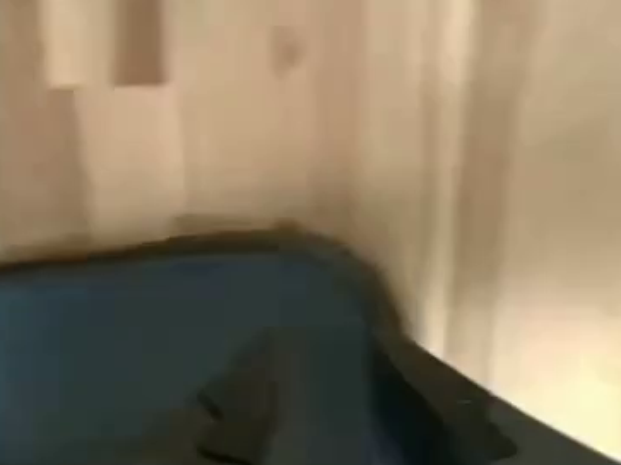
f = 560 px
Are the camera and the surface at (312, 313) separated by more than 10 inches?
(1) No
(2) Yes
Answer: 1
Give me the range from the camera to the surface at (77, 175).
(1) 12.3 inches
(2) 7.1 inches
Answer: 2
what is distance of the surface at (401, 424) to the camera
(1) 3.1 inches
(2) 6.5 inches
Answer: 1
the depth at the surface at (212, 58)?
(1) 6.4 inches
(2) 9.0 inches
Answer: 1
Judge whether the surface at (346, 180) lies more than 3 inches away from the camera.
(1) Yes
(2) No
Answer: 1
